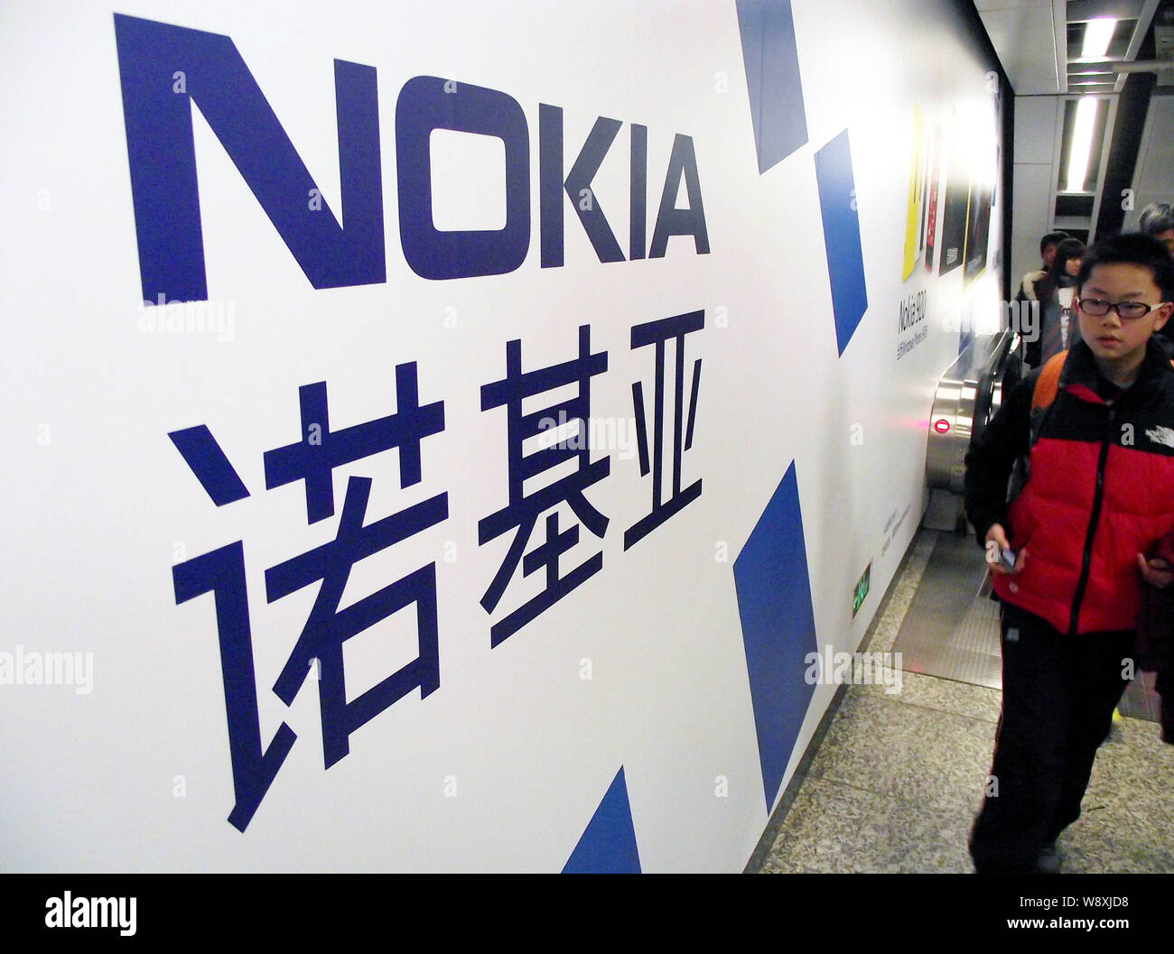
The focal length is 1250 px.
What's the distance from my viewpoint to the black pants @ x=1045, y=735?
[A] 5.44m [B] 3.34m [C] 8.85m [D] 14.40m
B
What's the distance from my viewpoint to the spot at x=1113, y=587?
[A] 1.59m [B] 3.19m
B
What's the distance from my viewpoint to the spot at x=45, y=38?
[A] 1.75m [B] 0.80m [C] 1.18m
A
What's the distance from my viewpoint to the spot at x=150, y=125?
[A] 1.82m [B] 0.91m
A
